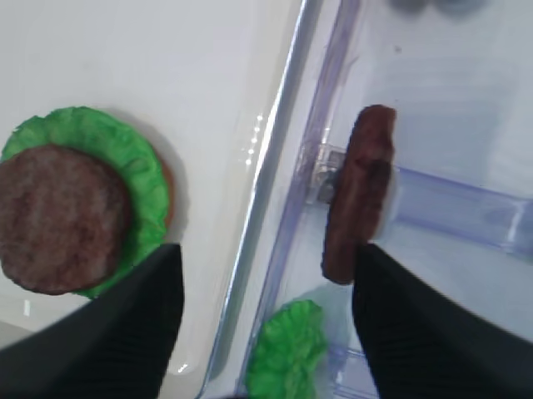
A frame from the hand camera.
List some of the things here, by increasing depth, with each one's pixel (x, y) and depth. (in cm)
- brown burger patty: [356, 206], 16.7 cm
- brown burger patty: [65, 212], 23.8 cm
- clear plastic container: [457, 75], 24.2 cm
- white tray: [457, 75], 24.2 cm
- green lettuce: [96, 133], 25.3 cm
- white tray: [201, 81], 26.0 cm
- green lettuce: [286, 356], 26.8 cm

